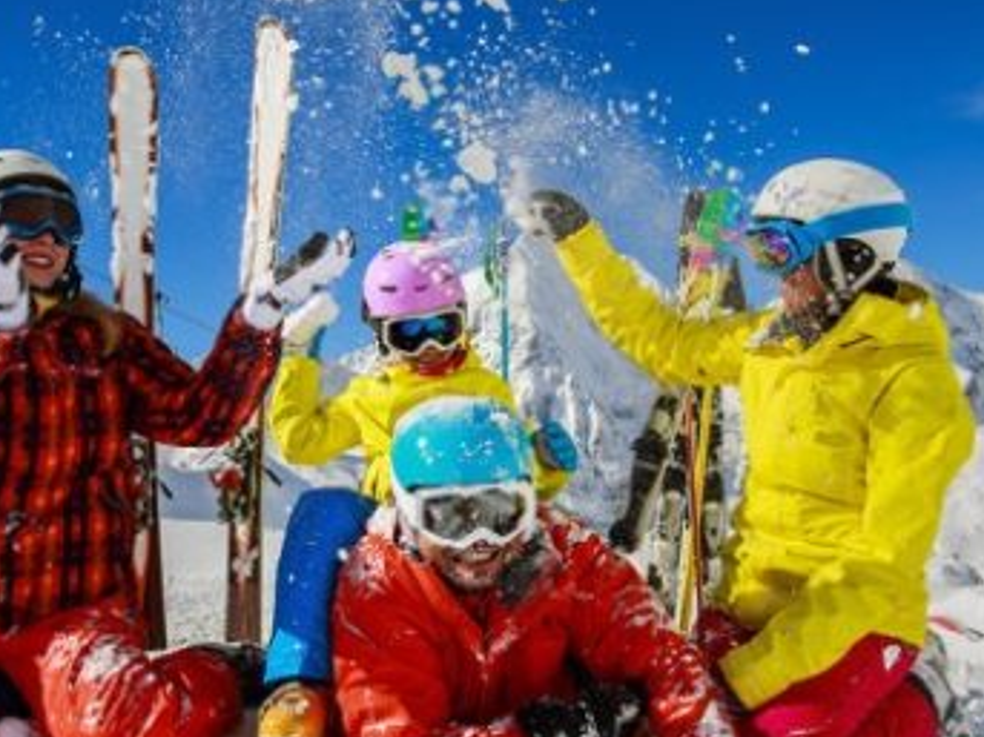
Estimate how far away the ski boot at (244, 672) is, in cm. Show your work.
Opposite edges: (200, 642), (257, 706)
Real size: about 24.9 cm
Size in the image = sqrt((257 - 200)^2 + (706 - 642)^2) = 86 px
Focal length: about 1230 px
Depth = focal length * real size / size in the image = 1230 * 24.9 / 86 = 356.1 cm
